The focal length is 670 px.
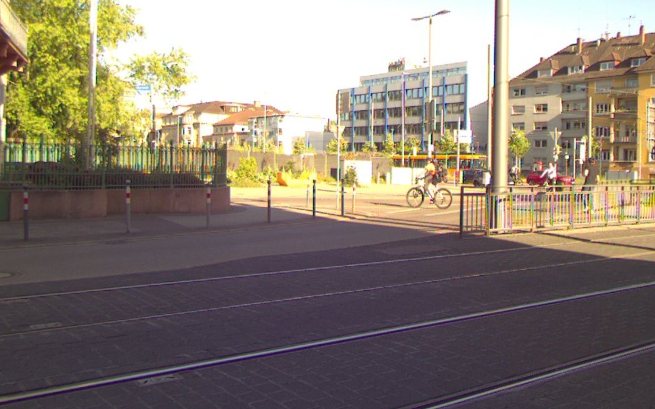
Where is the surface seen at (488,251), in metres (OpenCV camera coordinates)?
(2.51, 0.69, 10.58)

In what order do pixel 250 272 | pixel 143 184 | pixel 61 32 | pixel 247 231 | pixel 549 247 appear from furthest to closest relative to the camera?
pixel 61 32
pixel 143 184
pixel 247 231
pixel 549 247
pixel 250 272

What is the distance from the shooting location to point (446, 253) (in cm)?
1027

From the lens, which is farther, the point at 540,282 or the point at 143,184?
the point at 143,184

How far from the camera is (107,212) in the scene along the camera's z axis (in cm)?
1597

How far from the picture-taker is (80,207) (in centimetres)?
1555

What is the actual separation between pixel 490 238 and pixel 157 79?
5029 centimetres

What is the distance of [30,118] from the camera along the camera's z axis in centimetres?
5279

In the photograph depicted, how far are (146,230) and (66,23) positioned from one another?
41.4 meters

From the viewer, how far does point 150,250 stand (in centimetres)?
1049

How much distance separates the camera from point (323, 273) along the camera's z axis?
27.2 ft

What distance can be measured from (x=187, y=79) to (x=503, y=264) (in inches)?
2142

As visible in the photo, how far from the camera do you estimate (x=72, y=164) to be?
629 inches

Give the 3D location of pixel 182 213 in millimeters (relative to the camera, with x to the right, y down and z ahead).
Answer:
(-3579, 198, 16252)

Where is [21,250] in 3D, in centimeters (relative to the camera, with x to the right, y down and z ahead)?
(-482, 69, 1037)

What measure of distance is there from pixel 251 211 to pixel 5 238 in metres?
7.16

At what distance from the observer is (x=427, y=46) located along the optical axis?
110ft

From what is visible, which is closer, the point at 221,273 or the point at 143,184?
the point at 221,273

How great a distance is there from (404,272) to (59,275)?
4.15 m

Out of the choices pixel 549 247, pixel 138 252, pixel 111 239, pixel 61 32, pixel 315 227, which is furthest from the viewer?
pixel 61 32

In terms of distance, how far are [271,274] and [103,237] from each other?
5327 millimetres

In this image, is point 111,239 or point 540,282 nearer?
point 540,282

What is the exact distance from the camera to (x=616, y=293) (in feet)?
24.0
